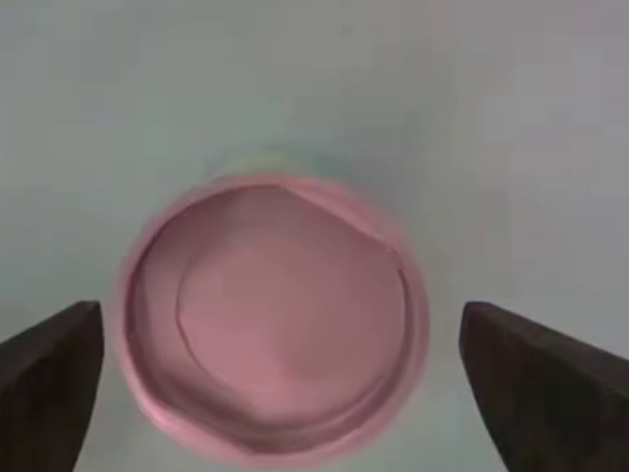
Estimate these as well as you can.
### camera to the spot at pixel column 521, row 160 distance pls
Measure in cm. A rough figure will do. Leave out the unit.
20

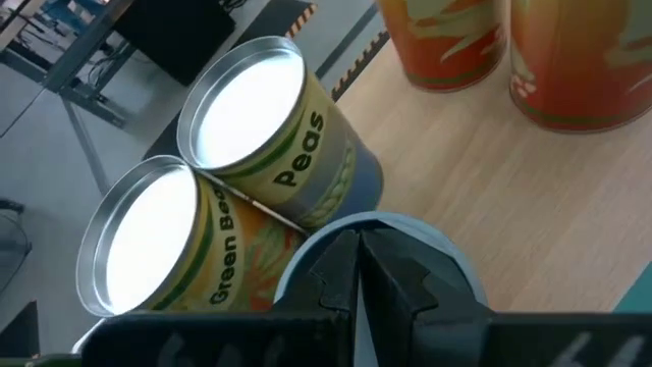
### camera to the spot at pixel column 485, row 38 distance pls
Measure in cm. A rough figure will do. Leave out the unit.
18

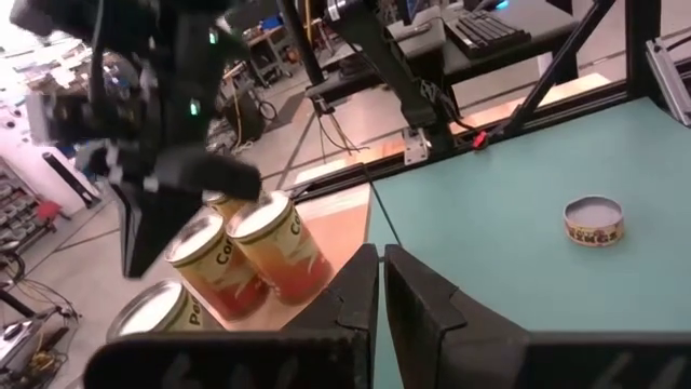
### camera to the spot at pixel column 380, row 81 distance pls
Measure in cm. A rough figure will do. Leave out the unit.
108

